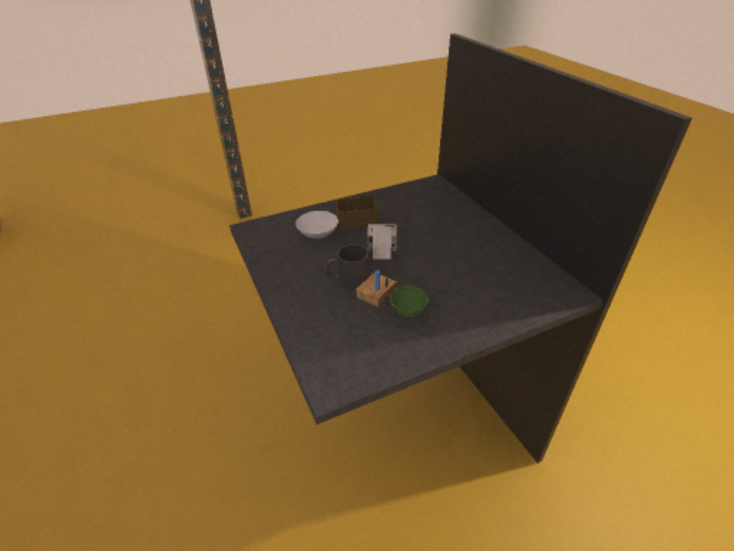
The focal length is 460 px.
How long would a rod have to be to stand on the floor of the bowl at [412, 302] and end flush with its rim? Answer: 3.1 centimeters
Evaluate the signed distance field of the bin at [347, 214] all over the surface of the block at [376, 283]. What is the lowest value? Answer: 27.2 centimeters
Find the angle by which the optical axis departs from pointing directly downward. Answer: 51 degrees
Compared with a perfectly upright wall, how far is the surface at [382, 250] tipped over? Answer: 37 degrees
